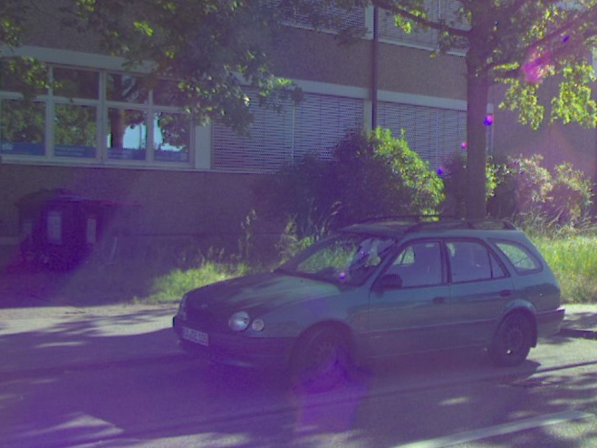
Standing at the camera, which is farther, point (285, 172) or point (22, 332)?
point (285, 172)

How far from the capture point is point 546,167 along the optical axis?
24.9m

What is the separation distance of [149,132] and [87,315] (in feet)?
36.5

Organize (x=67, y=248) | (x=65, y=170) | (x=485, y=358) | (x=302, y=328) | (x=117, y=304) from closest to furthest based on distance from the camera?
1. (x=302, y=328)
2. (x=485, y=358)
3. (x=117, y=304)
4. (x=67, y=248)
5. (x=65, y=170)

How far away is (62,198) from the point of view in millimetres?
17043

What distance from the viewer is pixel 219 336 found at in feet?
25.2

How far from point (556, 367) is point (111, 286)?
6.78 m

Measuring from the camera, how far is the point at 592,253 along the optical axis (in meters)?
16.2

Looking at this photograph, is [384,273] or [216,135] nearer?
[384,273]

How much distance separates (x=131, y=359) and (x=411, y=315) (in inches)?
106

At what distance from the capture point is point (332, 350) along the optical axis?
782 centimetres

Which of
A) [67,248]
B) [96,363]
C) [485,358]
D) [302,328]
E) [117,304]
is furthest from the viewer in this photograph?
[67,248]

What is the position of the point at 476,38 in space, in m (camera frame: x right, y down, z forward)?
(3.19, -3.18, 15.80)

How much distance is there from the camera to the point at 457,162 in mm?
22240

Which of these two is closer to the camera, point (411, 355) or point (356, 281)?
point (356, 281)

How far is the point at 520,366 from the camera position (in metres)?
9.01

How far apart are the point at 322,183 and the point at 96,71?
6.40 meters

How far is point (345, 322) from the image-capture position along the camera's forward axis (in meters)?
8.07

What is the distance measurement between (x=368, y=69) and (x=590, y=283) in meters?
11.8

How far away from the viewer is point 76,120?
2575 centimetres

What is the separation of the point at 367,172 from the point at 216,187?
18.8 ft

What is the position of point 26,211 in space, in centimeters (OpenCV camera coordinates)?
(-528, -24, 1823)

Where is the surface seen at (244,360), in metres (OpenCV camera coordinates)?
(-0.44, 1.09, 7.56)
